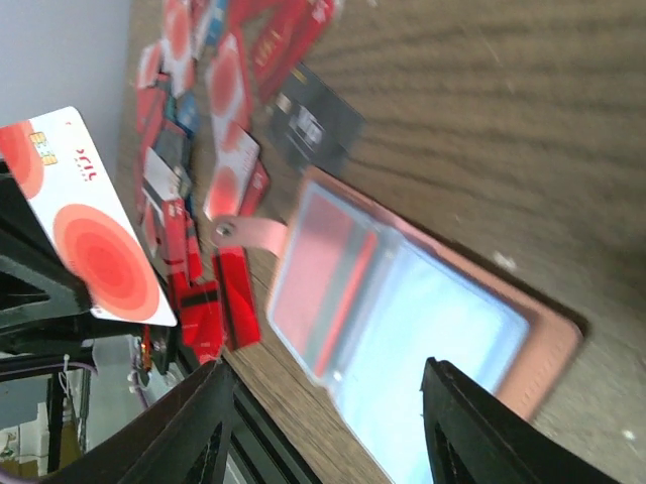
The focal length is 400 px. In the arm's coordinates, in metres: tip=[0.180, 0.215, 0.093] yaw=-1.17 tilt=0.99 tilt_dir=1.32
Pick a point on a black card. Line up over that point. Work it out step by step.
Black card: at (315, 128)
Where the gripper would land: (478, 351)
Offset right in the picture ~ -0.101 m
Offset up in the picture ~ 0.112 m
Picture right, in the arm's axes = (cos(yaw), sin(yaw)) = (cos(-1.17), sin(-1.17)) = (0.390, -0.921)
Picture up, in the arm's axes = (-sin(yaw), cos(yaw)) = (0.921, 0.390)
Move = offset right * picture right + offset up * picture up = -0.101 * (0.390, -0.921) + 0.112 * (0.921, 0.390) = (0.064, 0.137) m
Goal = tip + move = (0.180, 0.215) + (0.064, 0.137) = (0.244, 0.352) m
Distance to move = sqrt(0.064**2 + 0.137**2) = 0.151 m
Lined up to begin with (within 0.02 m)? 0.151 >= 0.02, so no
